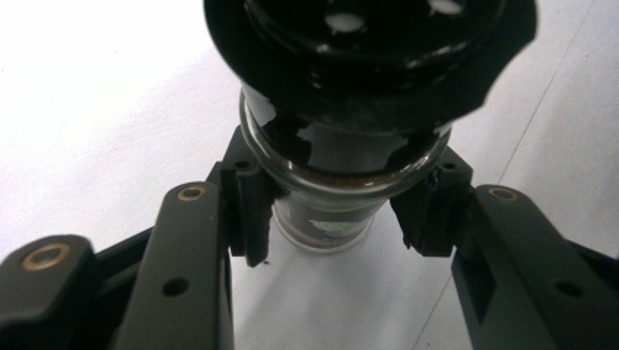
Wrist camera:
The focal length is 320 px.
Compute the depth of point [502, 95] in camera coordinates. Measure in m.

That's 0.156 metres.

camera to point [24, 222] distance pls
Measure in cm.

About 12.8 centimetres.

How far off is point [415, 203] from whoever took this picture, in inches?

About 2.6 inches from the camera.

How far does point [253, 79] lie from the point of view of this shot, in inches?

The camera is 1.2 inches from point [253, 79].

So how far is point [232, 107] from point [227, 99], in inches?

roughly 0.2 inches

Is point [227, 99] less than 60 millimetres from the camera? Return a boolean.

False

